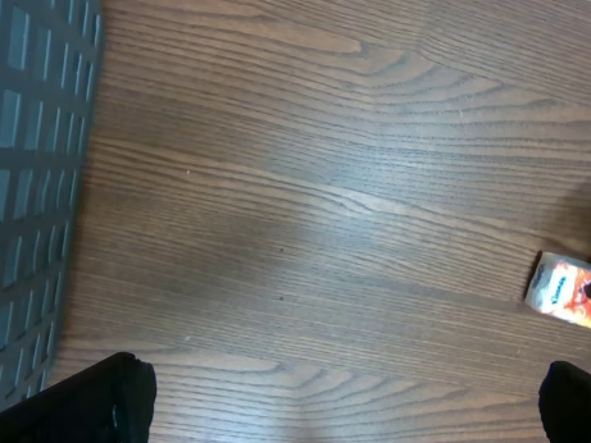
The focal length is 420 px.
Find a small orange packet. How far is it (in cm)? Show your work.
Location: (559, 300)
Opposite edges: (562, 319), (580, 262)
Apparent size = sqrt((580 - 562)^2 + (319 - 262)^2) = 60 px
True size ≈ 5.5 cm
Distance = focal length * true size / apparent size = 420 * 5.5 / 60 = 38.5 cm
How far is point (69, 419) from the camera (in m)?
0.071
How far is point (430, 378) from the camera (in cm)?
39.3
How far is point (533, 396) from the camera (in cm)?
41.2
